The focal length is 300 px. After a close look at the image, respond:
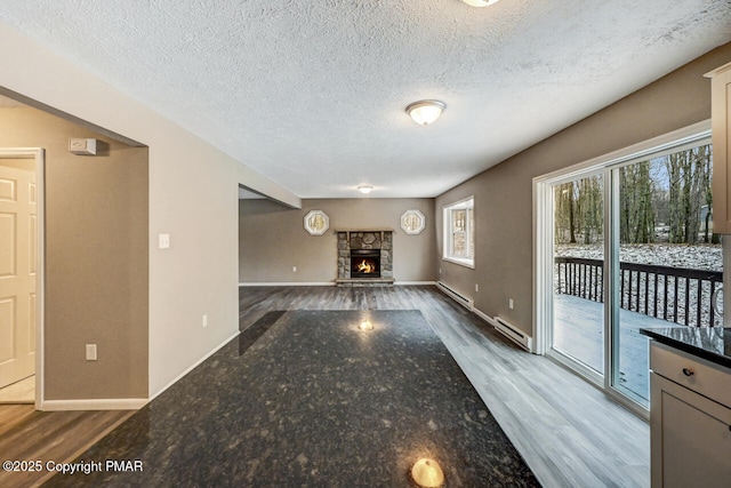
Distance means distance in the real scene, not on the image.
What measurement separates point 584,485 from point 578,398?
99 centimetres

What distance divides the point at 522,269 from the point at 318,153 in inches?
109

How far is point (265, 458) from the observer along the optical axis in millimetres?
549

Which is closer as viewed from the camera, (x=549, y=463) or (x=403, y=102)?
(x=549, y=463)

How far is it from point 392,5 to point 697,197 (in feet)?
7.22

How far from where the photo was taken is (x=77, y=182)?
7.21 feet

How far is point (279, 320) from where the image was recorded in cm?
155

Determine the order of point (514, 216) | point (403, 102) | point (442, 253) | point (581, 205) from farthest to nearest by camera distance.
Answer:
point (442, 253) > point (514, 216) > point (581, 205) > point (403, 102)

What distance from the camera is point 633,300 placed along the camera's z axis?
7.89 ft

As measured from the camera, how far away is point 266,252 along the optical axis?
301 inches

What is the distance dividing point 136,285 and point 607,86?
3.57 m

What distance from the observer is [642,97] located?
2.01m

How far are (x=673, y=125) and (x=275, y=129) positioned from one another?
113 inches

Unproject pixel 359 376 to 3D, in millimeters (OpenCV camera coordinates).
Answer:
(-20, 412, 921)

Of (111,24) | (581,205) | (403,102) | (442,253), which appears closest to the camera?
(111,24)

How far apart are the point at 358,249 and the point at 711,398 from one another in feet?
22.0

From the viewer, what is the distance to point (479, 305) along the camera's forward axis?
4762 millimetres

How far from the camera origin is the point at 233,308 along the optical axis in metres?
3.58

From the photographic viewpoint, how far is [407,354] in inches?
42.9

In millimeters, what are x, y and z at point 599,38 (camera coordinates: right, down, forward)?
(1161, -1022, 1474)

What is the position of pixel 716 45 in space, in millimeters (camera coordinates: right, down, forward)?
(1851, -1047, 1562)

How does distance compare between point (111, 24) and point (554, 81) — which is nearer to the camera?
point (111, 24)

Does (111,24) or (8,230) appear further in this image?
(8,230)
